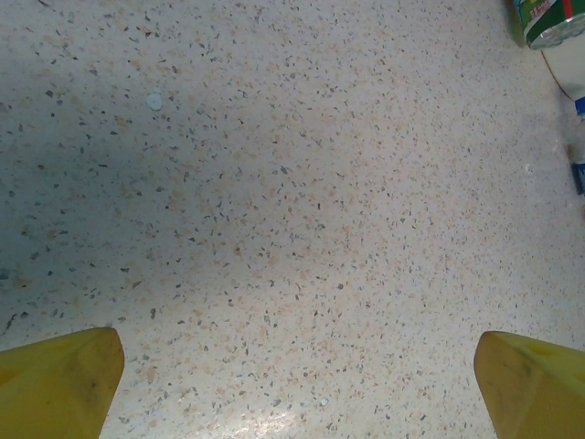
shallower of the surface at [130, 222] and the surface at [13, 286] = The surface at [13, 286]
farther from viewpoint the surface at [144, 301] vs the surface at [511, 180] = The surface at [511, 180]
spatial distance the surface at [130, 222] to the surface at [511, 180] = 33.3 cm
